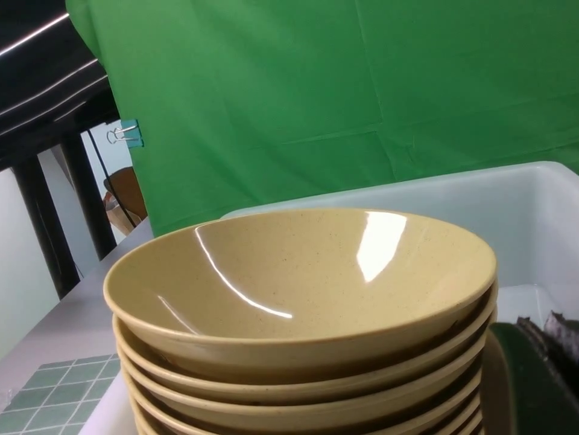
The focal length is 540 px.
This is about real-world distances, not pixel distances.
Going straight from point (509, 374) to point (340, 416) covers 13.9 centimetres.
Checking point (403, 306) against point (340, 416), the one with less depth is point (340, 416).
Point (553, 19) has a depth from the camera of 57.1 centimetres.
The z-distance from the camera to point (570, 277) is 52.6 centimetres.
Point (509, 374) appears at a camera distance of 9.7 centimetres.
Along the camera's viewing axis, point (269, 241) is 40.1 centimetres out.
